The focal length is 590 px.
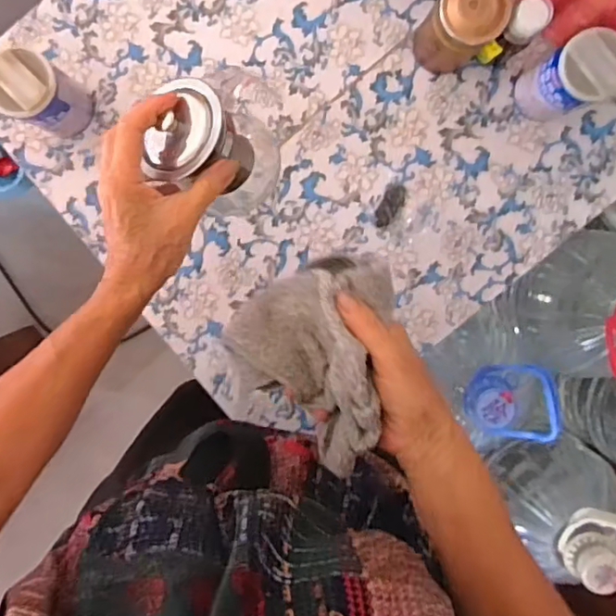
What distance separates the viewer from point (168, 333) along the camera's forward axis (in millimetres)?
688

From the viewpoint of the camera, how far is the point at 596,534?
33.86 inches

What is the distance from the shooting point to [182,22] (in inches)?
25.25

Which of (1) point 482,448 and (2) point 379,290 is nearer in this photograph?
(2) point 379,290

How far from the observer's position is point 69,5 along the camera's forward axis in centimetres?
63.2

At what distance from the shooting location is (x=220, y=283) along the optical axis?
0.68 meters

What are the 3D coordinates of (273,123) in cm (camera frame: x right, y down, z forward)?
(-4.1, -21.1, 66.0)

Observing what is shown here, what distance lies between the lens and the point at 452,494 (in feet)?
1.29

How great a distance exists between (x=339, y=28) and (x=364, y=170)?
16.1cm

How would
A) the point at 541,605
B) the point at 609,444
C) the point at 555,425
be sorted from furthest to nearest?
the point at 609,444, the point at 555,425, the point at 541,605

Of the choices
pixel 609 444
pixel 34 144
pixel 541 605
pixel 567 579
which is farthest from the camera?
pixel 609 444

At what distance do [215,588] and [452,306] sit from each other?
480mm

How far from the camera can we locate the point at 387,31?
2.132 feet

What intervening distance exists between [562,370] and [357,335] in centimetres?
63.6

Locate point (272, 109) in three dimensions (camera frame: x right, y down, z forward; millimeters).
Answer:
(-41, -227, 658)

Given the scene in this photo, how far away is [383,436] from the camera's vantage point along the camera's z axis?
41.2 cm

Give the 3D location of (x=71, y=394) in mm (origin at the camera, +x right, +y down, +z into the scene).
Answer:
(-152, 54, 377)

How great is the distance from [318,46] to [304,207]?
18.0cm

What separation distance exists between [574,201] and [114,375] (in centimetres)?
109.9

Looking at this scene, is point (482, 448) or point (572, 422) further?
point (572, 422)

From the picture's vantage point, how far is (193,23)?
64.2 centimetres

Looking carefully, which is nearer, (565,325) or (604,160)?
(604,160)

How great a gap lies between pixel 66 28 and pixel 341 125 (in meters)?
0.33
